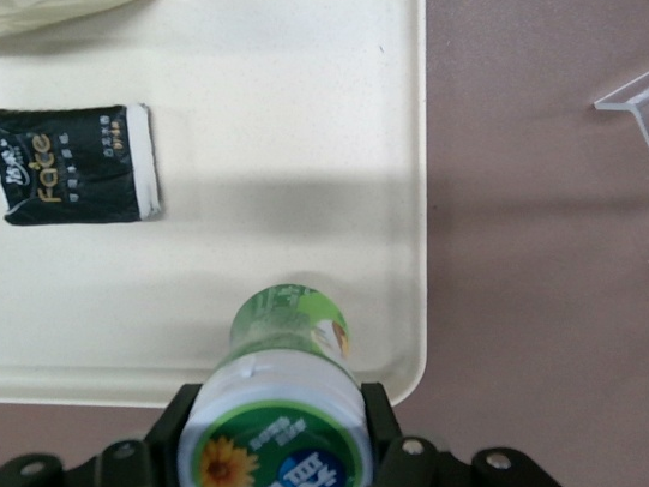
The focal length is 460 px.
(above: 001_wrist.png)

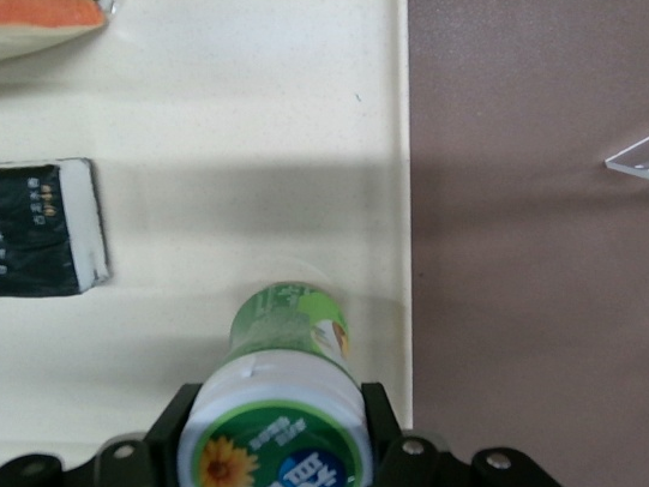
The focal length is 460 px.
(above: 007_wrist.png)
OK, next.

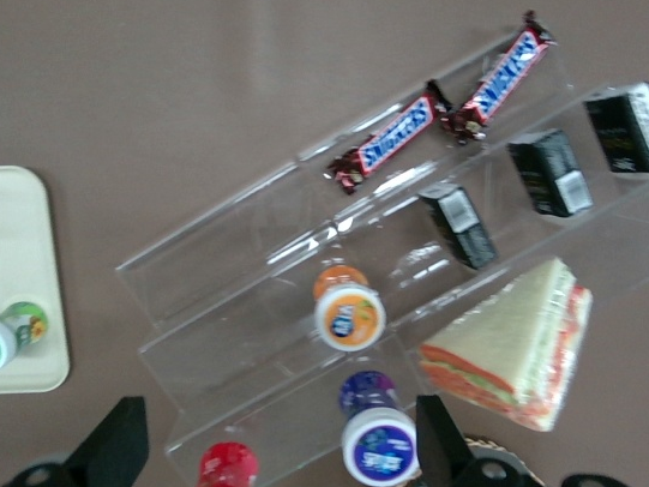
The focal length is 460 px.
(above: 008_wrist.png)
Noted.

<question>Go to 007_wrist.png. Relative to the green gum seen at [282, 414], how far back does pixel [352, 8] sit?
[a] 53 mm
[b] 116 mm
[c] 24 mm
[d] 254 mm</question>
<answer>a</answer>
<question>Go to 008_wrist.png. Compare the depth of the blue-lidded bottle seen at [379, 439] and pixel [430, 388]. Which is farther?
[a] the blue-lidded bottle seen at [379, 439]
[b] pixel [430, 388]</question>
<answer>b</answer>
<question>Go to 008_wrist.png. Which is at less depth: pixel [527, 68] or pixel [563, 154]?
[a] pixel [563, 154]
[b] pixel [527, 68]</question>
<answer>a</answer>
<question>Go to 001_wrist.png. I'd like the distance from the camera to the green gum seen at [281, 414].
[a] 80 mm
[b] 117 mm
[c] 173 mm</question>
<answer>b</answer>
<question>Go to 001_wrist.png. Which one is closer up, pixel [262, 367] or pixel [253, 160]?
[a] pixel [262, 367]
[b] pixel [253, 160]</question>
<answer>a</answer>
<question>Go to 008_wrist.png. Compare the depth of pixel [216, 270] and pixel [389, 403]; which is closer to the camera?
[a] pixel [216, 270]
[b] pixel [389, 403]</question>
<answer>b</answer>
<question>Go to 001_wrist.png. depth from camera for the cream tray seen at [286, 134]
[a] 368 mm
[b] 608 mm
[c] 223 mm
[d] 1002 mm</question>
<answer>c</answer>
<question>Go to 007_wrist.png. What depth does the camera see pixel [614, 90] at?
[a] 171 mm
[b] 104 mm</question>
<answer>a</answer>
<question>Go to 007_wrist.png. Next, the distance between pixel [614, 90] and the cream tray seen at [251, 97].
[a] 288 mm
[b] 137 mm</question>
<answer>b</answer>
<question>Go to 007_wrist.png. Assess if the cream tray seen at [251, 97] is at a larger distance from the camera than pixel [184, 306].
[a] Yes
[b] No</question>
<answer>b</answer>
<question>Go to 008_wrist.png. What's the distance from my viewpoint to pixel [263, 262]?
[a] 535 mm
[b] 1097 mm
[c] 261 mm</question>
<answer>a</answer>
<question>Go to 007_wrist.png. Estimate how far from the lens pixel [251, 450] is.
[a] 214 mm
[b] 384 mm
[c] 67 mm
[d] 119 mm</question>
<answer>d</answer>
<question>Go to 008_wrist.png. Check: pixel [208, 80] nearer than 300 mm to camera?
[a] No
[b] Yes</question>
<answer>a</answer>
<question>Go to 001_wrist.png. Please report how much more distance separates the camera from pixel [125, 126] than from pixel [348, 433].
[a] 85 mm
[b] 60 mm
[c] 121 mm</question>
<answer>a</answer>
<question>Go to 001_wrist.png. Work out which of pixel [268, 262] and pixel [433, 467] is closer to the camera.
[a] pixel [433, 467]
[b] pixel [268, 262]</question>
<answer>a</answer>
